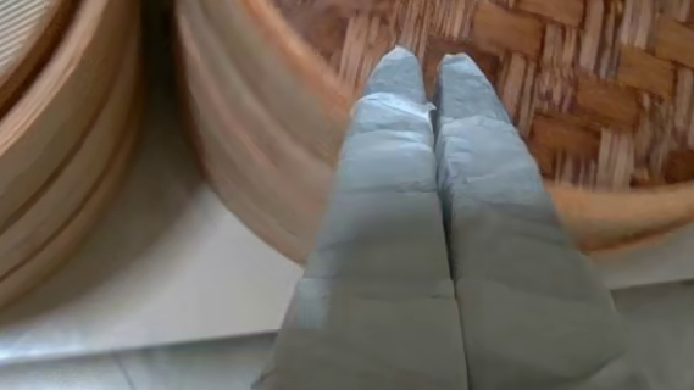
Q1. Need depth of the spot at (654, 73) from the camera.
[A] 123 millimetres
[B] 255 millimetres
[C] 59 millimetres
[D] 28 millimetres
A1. B

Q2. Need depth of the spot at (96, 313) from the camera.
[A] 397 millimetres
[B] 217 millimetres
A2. A

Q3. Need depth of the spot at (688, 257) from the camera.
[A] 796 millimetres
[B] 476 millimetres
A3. B

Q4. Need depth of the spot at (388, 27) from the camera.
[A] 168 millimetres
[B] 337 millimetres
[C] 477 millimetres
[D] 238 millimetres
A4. D

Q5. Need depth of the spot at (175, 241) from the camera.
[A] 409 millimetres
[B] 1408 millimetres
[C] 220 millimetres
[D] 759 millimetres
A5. A

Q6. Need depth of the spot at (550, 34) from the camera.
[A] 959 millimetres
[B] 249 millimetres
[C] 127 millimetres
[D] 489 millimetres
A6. B

